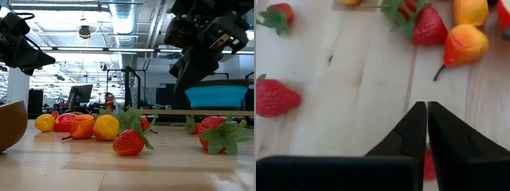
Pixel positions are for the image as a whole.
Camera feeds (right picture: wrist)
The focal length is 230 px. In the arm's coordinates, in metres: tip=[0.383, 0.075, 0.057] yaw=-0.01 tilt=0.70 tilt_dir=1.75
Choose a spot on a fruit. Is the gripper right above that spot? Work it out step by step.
Fruit: at (462, 44)
Spot straight below the gripper: (434, 124)
Error right in the image ≈ 0.023 m
Error up in the image ≈ 0.052 m
Image right, in the arm's axes = (cos(yaw), sin(yaw)) = (cos(-0.01), sin(-0.01)) = (1.000, -0.010)
Image up, in the arm's axes = (-sin(yaw), cos(yaw)) = (0.010, 1.000)
Move = error right * image right + error up * image up = 0.023 * (1.000, -0.010) + 0.052 * (0.010, 1.000) = (0.024, 0.052) m
New position = tip + move = (0.383, 0.075) + (0.024, 0.052) = (0.407, 0.127) m
Length of the move = sqrt(0.024^2 + 0.052^2) = 0.057 m
Lined up (within 0.02 m)? 0.057 >= 0.02, so no
